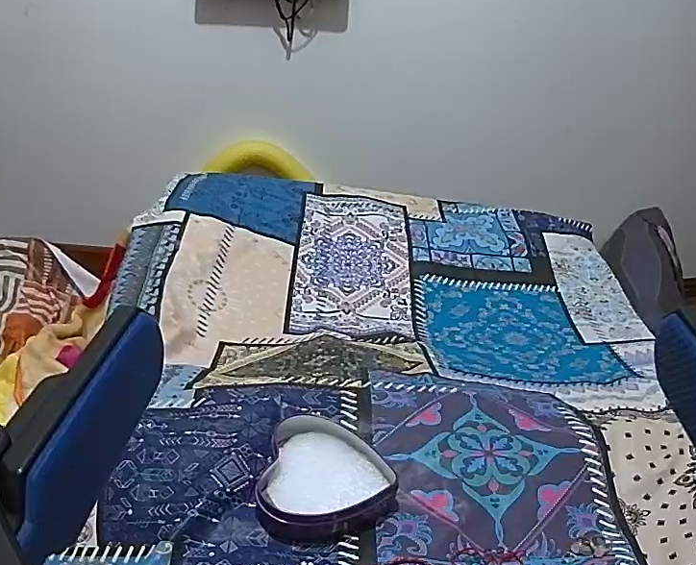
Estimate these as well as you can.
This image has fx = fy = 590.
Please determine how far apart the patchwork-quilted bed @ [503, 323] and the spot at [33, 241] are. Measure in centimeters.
87.8 cm
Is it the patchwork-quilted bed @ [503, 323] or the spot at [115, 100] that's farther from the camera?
The spot at [115, 100]
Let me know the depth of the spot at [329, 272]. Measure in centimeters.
86.3 cm
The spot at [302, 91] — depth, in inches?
61.2 in
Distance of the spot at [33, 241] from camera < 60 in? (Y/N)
Y
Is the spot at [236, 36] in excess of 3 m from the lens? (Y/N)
N
